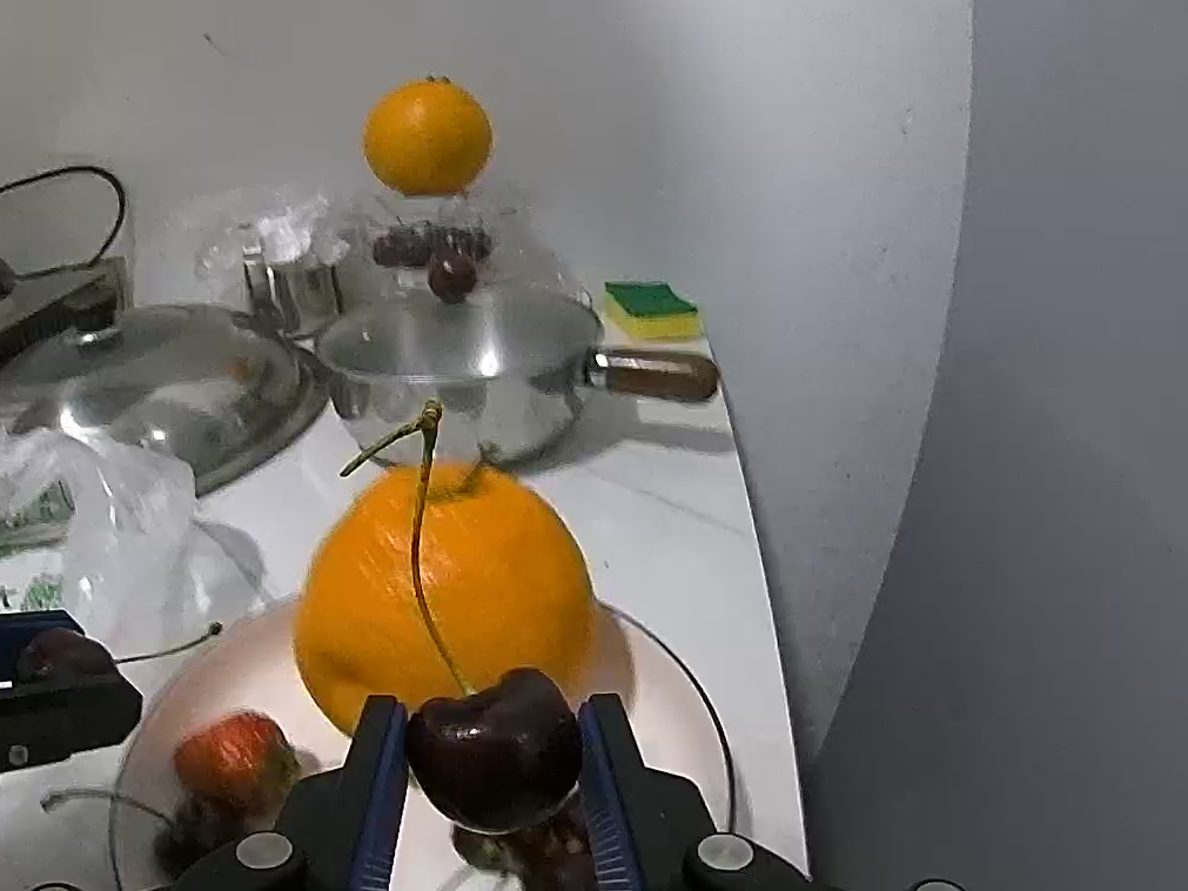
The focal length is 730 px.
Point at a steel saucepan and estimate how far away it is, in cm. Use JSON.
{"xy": [490, 389], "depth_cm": 35.9}
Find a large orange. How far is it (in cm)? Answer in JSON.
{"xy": [503, 575], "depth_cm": 18.9}
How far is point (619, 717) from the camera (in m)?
0.112
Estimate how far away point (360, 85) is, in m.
0.578
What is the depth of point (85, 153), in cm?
64.3
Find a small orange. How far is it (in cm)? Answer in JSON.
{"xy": [425, 134], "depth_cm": 45.5}
